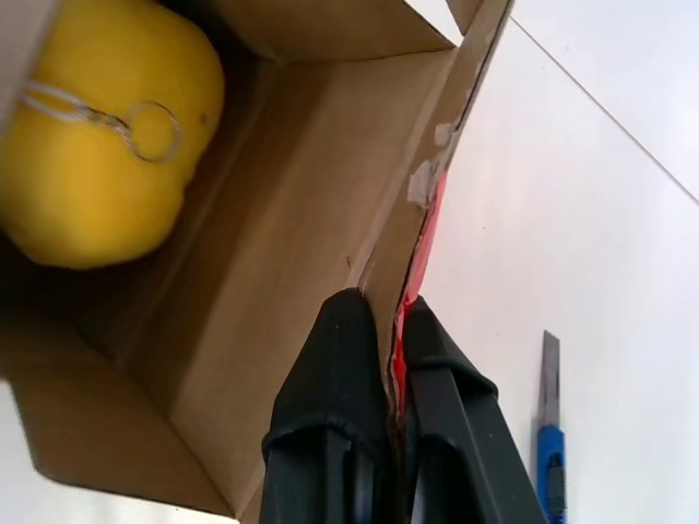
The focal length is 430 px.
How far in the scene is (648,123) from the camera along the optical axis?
0.257 metres

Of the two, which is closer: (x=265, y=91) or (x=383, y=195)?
(x=383, y=195)

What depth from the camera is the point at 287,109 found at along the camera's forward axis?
0.535ft

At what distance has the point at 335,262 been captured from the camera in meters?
0.123

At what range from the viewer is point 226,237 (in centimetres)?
15.8

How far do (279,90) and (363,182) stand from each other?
68 millimetres

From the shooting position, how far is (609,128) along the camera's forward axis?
0.825ft

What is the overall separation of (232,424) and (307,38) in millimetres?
130

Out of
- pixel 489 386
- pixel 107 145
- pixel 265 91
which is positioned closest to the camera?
pixel 489 386

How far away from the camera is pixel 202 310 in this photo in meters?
0.149

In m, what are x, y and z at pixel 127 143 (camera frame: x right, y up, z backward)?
(-0.062, 0.033, -0.123)

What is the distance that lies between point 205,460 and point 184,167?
92 mm

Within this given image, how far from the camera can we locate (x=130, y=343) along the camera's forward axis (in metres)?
0.157

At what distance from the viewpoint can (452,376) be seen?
0.063m

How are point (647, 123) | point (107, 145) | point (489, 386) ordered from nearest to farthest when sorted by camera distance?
1. point (489, 386)
2. point (107, 145)
3. point (647, 123)

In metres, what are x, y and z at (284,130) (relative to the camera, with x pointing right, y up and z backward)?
(-0.021, 0.048, -0.160)

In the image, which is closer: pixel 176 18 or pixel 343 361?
pixel 343 361

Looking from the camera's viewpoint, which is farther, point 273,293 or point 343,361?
point 273,293

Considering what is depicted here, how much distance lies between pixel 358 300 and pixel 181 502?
0.061m

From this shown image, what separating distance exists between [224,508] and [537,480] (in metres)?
0.185

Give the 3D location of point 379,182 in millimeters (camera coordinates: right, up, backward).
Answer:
(11, 22, -123)

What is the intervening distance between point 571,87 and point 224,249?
0.220 m

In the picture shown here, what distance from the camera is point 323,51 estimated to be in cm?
15.4
